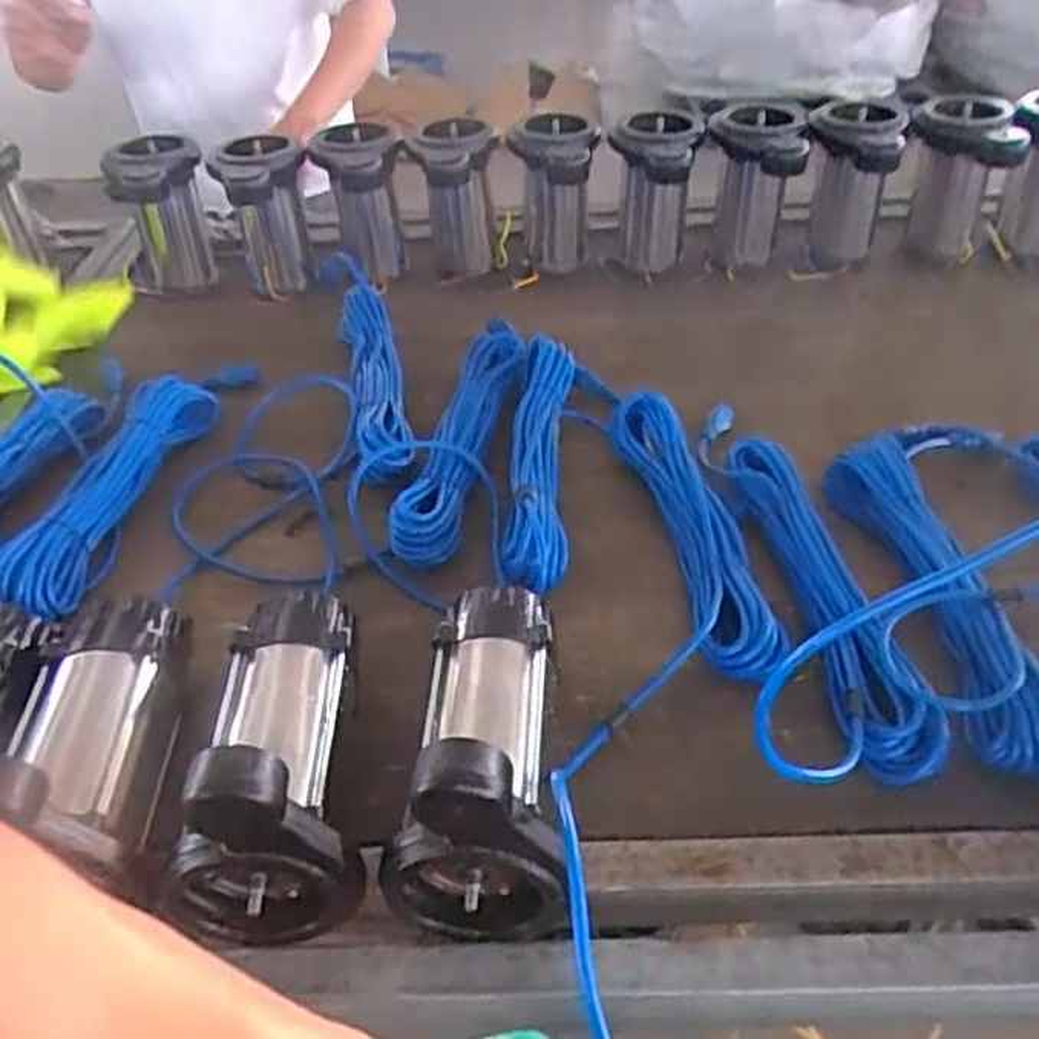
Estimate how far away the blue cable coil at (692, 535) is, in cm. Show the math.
Edge pixels: (633, 392), (762, 682)
Actual size ≈ 28.3 cm
Size in pixels = √((762 − 633)² + (682 − 392)²) = 317 px
Focal length ≈ 930 px
Distance = focal length × actual size / size in pixels = 930 × 28.3 / 317 = 83.0 cm
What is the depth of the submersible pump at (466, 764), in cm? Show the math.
Edge pixels: (473, 588), (471, 941)
Actual size ≈ 23.9 cm
Size in pixels = √((473 − 471)² + (941 − 588)²) = 353 px
Distance = focal length × actual size / size in pixels = 930 × 23.9 / 353 = 63.0 cm
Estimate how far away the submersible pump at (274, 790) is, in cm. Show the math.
Edge pixels: (276, 595), (274, 946)
Actual size ≈ 23.9 cm
Size in pixels = √((276 − 274)² + (946 − 595)²) = 351 px
Distance = focal length × actual size / size in pixels = 930 × 23.9 / 351 = 63.3 cm
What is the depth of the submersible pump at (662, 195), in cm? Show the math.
Edge pixels: (647, 111), (647, 280)
Actual size ≈ 22.5 cm
Size in pixels = 280 − 111 = 169 px
Distance = focal length × actual size / size in pixels = 930 × 22.5 / 169 = 123.8 cm
